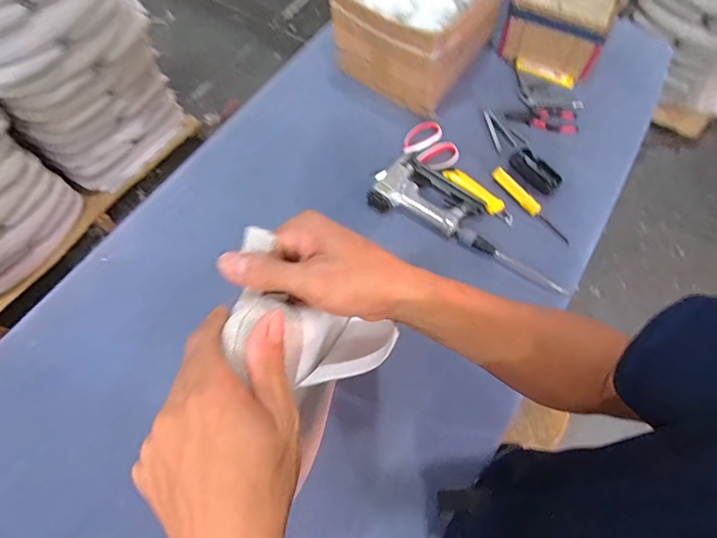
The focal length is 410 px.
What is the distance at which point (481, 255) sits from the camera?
740 mm

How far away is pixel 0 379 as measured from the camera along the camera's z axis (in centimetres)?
68.5

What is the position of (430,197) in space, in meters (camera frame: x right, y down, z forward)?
(0.139, -0.135, 0.767)

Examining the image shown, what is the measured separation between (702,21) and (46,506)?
6.983 ft

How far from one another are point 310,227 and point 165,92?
1.557 m

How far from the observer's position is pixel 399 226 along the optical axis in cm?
80.3

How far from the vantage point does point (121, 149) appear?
1536mm

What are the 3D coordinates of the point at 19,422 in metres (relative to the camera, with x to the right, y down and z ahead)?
(-0.506, 0.232, 0.685)

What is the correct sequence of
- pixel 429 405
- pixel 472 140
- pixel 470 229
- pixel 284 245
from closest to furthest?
pixel 284 245
pixel 429 405
pixel 470 229
pixel 472 140

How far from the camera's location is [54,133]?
137.7 cm

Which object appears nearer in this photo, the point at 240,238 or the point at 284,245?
the point at 284,245

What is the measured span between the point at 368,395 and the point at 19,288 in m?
1.371

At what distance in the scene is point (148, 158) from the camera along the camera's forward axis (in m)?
1.616

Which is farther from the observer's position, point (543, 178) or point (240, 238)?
point (240, 238)

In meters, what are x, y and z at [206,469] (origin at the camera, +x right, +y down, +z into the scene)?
(-0.072, 0.096, 0.207)

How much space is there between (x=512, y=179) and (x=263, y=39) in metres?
1.705

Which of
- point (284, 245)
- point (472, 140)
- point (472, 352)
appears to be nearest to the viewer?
point (284, 245)

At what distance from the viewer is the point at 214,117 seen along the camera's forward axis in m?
1.829

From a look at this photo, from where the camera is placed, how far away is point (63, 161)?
4.742 feet

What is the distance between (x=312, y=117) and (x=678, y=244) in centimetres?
158.5

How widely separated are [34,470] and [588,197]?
1.032 m

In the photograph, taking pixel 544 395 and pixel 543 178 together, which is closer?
pixel 544 395

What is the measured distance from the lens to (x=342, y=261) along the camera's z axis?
0.875ft
